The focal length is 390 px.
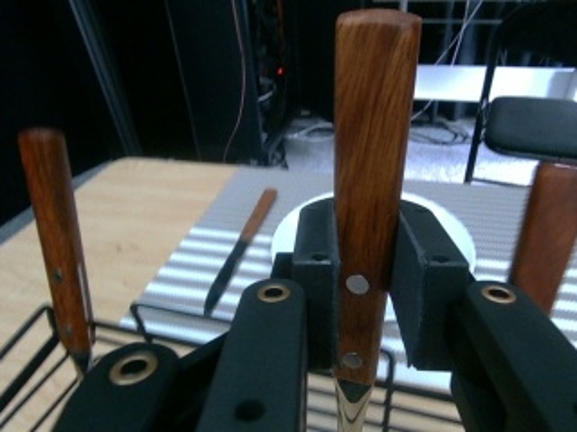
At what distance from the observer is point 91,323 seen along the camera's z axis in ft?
0.632

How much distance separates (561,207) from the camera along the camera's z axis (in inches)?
4.14

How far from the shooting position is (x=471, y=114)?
1995mm

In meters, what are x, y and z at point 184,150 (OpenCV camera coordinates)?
(-0.388, -0.249, 1.523)

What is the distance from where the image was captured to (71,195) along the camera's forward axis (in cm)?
17.7

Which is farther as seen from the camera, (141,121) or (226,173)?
(141,121)

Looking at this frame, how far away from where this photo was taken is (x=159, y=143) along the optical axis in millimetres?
1539

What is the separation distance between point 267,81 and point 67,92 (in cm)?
84.8

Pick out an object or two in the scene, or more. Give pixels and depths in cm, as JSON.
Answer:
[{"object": "wooden-handled knife", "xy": [374, 180], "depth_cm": 8.3}]

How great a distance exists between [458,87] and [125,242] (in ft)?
5.430

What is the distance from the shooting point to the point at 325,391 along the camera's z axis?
11.29 inches

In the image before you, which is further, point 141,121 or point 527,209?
point 141,121

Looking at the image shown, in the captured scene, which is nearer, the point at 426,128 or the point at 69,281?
the point at 69,281

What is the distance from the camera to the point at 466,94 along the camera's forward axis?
1681mm

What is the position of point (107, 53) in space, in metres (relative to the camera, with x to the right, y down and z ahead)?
(-0.587, -0.533, 1.328)

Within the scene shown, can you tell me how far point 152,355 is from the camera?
6.1cm

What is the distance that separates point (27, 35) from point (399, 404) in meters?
1.477

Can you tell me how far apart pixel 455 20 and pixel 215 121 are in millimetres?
1081
